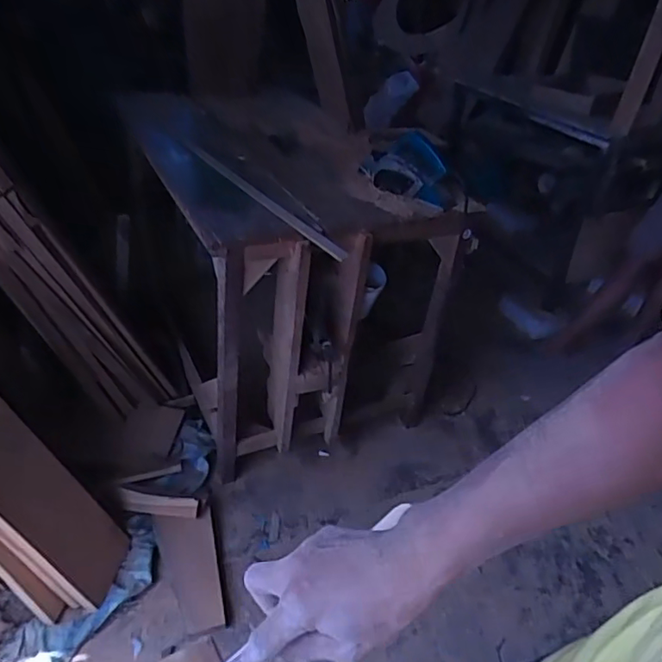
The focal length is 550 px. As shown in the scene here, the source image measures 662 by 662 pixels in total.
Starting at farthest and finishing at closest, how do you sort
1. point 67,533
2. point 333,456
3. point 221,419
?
point 333,456, point 221,419, point 67,533

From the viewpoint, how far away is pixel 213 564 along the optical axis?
4.431 ft

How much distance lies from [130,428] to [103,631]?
54.5 cm

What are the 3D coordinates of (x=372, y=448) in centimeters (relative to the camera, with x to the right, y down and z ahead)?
(13.1, 36.8, 172.9)

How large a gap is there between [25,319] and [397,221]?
0.963m

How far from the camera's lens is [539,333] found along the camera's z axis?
225.0 centimetres

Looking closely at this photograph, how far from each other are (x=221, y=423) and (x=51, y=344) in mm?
477

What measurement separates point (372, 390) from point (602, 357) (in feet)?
3.233

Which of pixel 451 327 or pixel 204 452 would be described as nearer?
pixel 204 452

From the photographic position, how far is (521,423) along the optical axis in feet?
6.234

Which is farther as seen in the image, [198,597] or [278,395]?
[278,395]

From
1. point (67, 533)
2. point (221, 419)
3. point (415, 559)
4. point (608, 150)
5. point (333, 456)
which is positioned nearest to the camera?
point (415, 559)

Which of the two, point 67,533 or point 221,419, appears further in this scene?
point 221,419

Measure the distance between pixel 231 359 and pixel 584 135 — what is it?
5.131 feet

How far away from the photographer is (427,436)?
181.2 centimetres

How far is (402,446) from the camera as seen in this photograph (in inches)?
70.04

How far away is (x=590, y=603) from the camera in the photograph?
4.487 feet

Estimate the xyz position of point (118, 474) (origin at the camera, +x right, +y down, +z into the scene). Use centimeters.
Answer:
(-58.4, 39.5, 152.1)

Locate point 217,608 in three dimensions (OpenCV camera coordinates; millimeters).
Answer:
(-260, 635, 1268)

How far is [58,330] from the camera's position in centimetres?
138.7

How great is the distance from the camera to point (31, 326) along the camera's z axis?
1405 mm

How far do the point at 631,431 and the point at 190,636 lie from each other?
3.800ft

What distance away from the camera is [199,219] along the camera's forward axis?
1.150 metres
